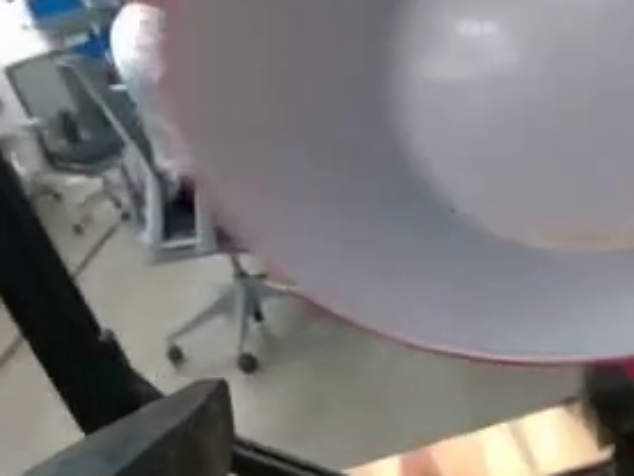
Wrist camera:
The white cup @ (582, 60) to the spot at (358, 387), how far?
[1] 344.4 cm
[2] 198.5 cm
[2] 198.5 cm
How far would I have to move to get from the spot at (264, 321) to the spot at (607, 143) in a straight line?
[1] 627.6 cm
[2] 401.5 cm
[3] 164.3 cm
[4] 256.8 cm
[4] 256.8 cm
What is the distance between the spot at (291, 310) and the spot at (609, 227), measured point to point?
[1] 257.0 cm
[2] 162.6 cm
[1] 257.0 cm
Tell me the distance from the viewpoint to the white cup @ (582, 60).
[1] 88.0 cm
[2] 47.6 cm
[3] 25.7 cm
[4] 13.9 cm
[4] 13.9 cm
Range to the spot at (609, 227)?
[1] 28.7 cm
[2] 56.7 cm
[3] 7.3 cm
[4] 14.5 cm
[4] 14.5 cm
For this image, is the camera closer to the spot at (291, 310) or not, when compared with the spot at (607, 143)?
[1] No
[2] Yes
[1] No
